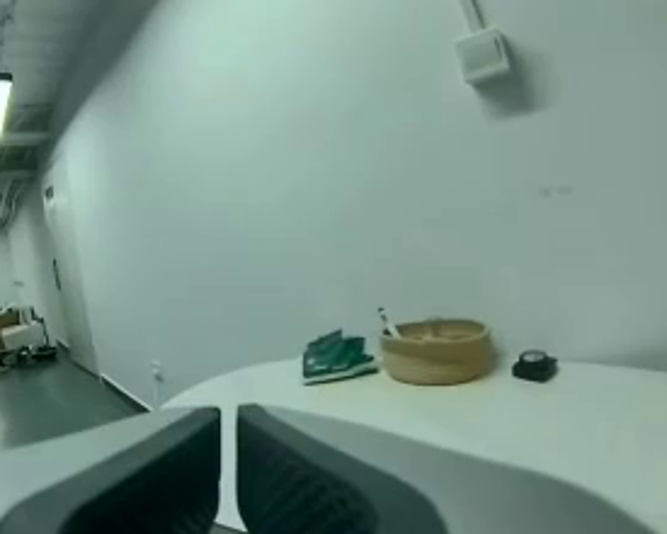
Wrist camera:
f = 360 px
Now determine: point (90,20) or point (365,416), which is farther from the camera? point (90,20)
For this image, determine the depth of point (175,290). Give it in millimeters. Don't use digits. one thousand five hundred twenty-three millimetres
Which is nearer to us in this shot, point (333,49) or point (338,311)? point (333,49)
Is point (151,311) farther from the camera than point (258,217), or is it the other way around? point (151,311)
Can you measure point (258,217) to point (365,416) (millimeters)? Don't use digits. seven hundred millimetres
